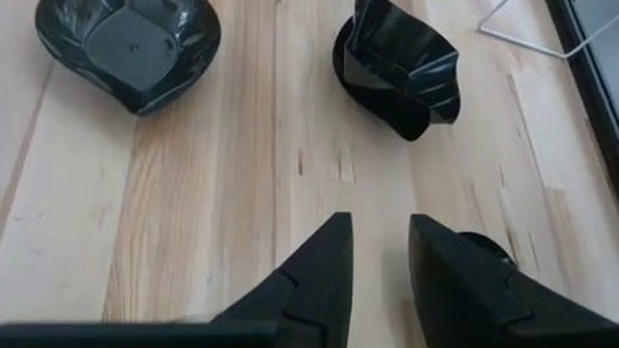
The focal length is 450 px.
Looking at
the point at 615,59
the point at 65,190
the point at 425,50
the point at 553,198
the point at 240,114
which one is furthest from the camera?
the point at 615,59

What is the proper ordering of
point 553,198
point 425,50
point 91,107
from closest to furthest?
point 91,107
point 425,50
point 553,198

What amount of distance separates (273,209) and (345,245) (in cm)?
17.0

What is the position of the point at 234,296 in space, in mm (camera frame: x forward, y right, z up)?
(228, -37, -61)

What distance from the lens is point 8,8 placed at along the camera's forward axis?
242mm

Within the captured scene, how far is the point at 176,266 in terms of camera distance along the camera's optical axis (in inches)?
8.80

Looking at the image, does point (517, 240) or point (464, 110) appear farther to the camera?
point (464, 110)

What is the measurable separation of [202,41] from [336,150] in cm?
10.4

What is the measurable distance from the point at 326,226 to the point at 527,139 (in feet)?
1.100

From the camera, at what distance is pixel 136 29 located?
25.3cm

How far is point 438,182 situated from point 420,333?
10.5 centimetres

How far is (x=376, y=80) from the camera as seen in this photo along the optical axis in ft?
0.894

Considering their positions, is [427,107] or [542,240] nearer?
[427,107]

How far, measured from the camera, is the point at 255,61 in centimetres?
29.2

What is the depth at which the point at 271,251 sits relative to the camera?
9.66 inches

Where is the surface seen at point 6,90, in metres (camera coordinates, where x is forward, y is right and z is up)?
(0.226, -0.148, 0.041)

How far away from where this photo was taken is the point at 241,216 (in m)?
0.247

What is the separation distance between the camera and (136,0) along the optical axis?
25.5cm

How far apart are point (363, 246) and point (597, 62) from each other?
35.5 cm

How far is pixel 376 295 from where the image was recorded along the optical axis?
0.259 m

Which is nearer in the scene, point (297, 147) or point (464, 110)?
point (297, 147)

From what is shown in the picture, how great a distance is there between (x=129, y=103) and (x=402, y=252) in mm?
176

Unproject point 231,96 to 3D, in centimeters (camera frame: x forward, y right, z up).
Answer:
(27.5, -4.7, 4.7)
